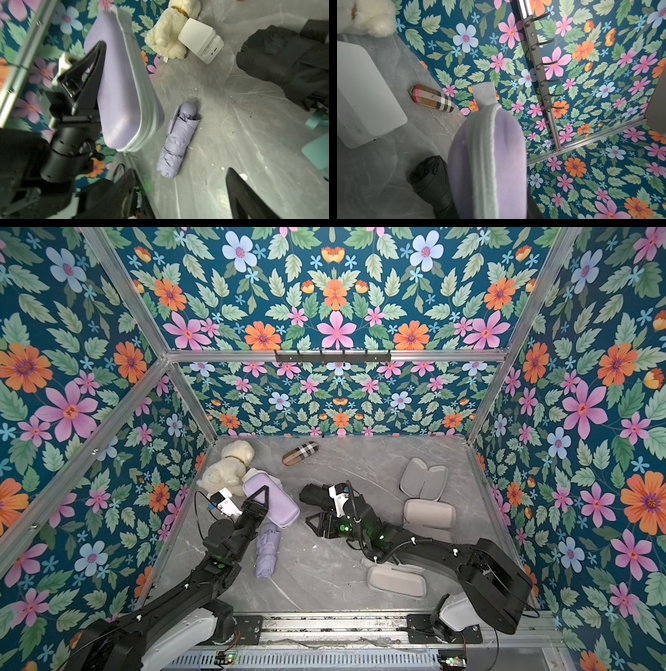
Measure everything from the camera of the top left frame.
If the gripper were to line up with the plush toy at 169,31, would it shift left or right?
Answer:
left
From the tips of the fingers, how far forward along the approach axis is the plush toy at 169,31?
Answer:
Estimated 38.3 cm.
